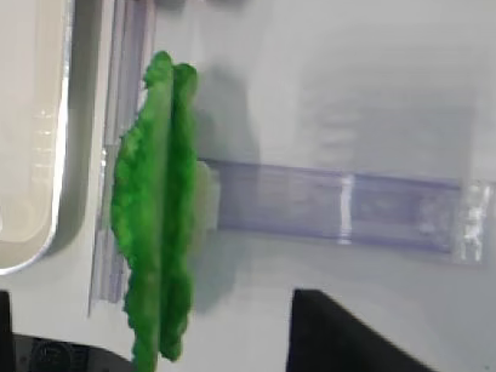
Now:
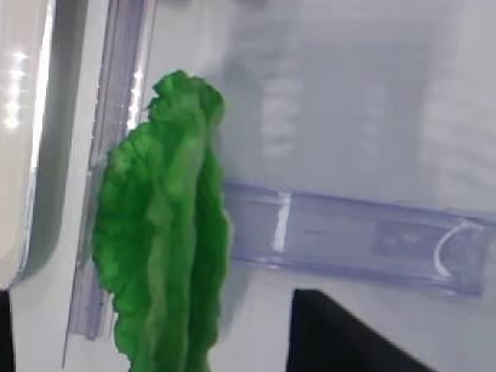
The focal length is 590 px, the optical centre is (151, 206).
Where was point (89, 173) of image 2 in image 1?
[103, 155]
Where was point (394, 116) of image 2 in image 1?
[360, 98]
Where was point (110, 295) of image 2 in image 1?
[127, 262]
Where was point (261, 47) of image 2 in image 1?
[244, 47]
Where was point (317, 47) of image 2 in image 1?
[290, 44]
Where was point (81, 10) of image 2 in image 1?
[98, 26]
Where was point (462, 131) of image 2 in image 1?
[421, 108]
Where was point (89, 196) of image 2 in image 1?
[106, 177]
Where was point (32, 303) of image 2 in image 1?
[61, 273]
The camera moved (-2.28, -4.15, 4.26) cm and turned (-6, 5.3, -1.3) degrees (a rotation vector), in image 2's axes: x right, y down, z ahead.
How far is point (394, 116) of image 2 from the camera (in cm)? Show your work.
Match in image 1: (360, 98)
Lens distortion: small
Corrected for the turn = (360, 98) rotated by (6, -5.3, 1.3) degrees = (308, 41)
Parallax in x = 308 - 394 = -86 px
Pixels from centre = 308 - 151 = 157 px
Depth = (focal length * move right - pixels from centre * move ahead) / parallax = (590 * (-2.28) - 157 * 4.26) / (-86) = (-1345.2 - 668.82) / (-86) = -2014.02 / (-86) = 23.4 cm
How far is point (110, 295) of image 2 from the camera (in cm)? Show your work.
Match in image 1: (127, 262)
Lens distortion: small
Corrected for the turn = (127, 262) rotated by (6, -5.3, 1.3) degrees = (72, 199)
Parallax in y = 199 - 295 = -96 px
Pixels from centre = 199 - 206 = -7 px
Depth = (focal length * move down - pixels from centre * move ahead) / parallax = (590 * (-4.15) - (-7) * 4.26) / (-96) = (-2448.5 - (-29.82)) / (-96) = -2418.68 / (-96) = 25.2 cm
